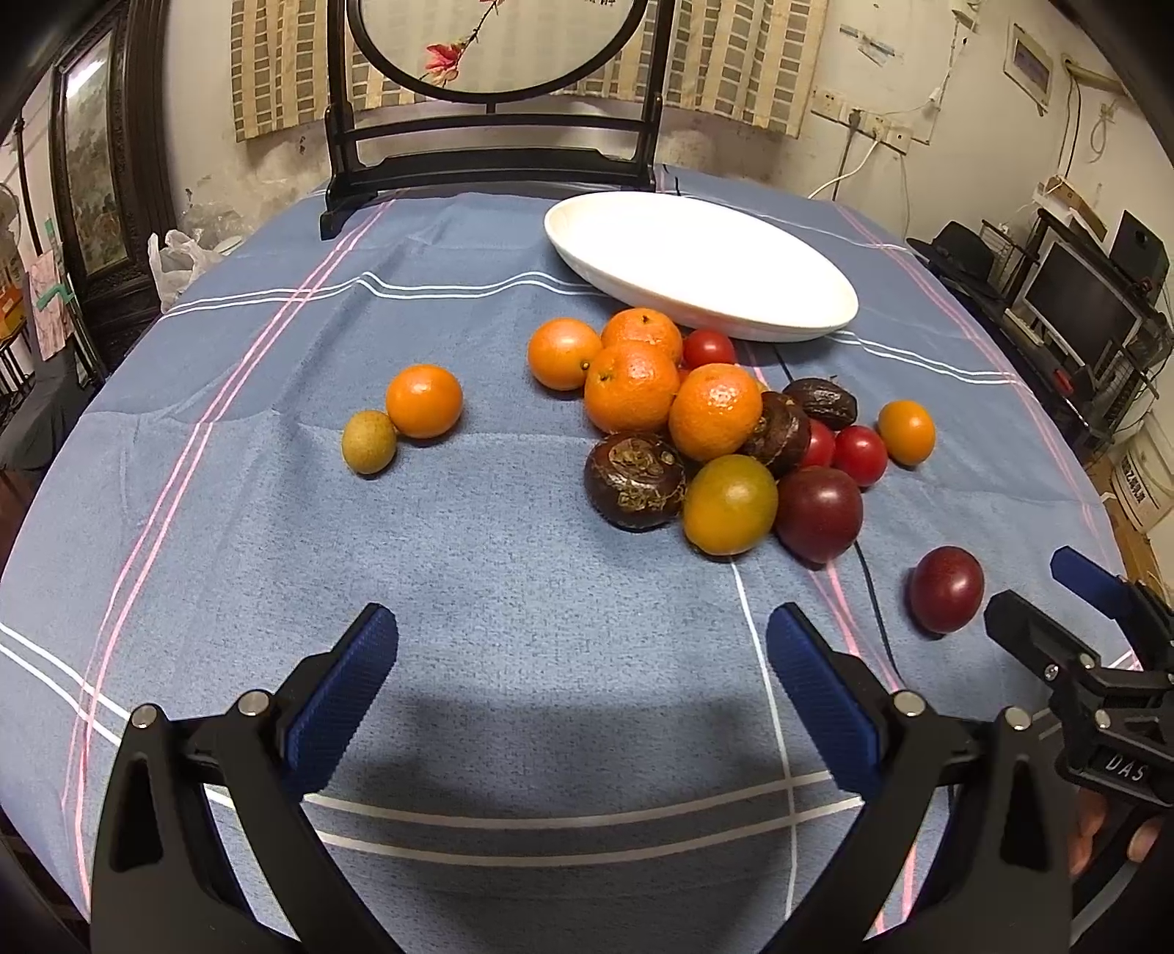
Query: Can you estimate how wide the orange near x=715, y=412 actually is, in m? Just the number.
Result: 0.03
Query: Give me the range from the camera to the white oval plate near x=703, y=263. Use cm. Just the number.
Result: 34
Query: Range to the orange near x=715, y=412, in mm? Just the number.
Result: 166
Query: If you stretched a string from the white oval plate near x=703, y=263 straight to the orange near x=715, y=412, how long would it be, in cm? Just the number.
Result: 25
